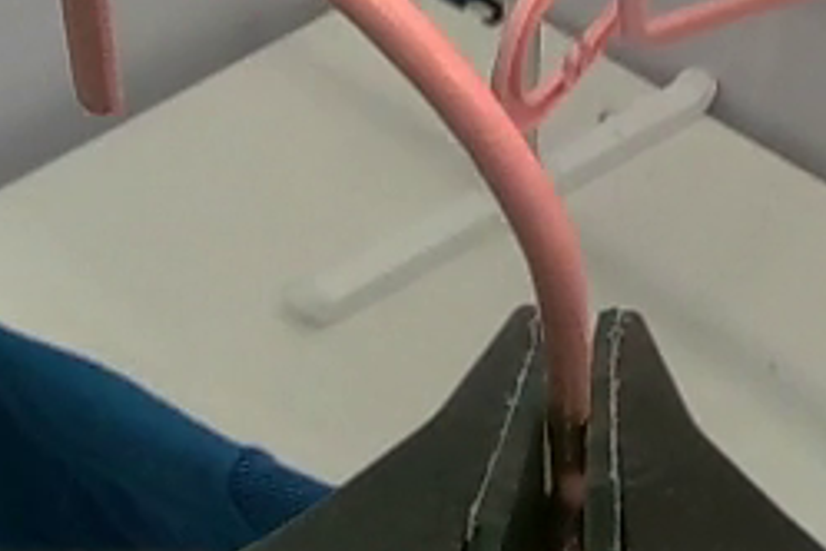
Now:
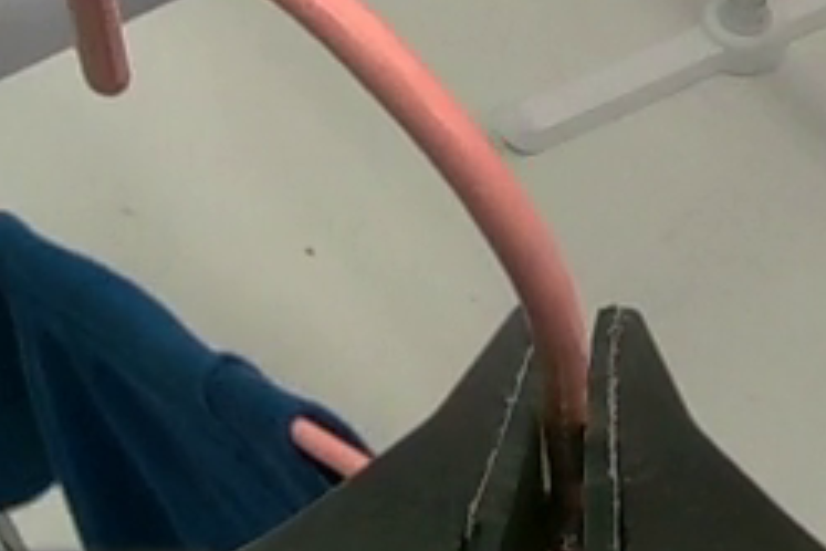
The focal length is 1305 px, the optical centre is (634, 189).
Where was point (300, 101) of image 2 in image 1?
[93, 299]
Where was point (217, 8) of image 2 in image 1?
[0, 217]
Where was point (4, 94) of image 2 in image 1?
out of view
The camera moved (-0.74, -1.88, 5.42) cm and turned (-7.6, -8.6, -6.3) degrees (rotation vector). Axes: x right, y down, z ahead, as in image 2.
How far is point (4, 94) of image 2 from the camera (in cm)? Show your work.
Same point in image 1: out of view, so can't triangulate
Estimated depth ≈ 85.2 cm
